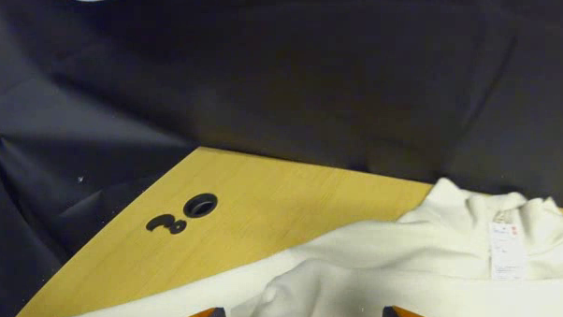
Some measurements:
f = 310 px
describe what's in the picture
A white cloth with a tag lies crumpled on a light wood surface next to a few small black round parts, with dark fabric hanging behind.
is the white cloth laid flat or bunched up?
It's bunched up, with visible folds and wrinkles.
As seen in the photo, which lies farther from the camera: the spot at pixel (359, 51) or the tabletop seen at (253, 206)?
The tabletop seen at (253, 206).
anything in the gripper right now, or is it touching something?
Only small orange and dark tips show at the bottom edge, over the white cloth, and I can't tell if they're touching or gripping it.
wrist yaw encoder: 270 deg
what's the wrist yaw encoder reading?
270 degrees
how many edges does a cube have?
A cube has 12 edges.
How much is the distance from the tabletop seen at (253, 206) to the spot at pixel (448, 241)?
25.5 centimeters.
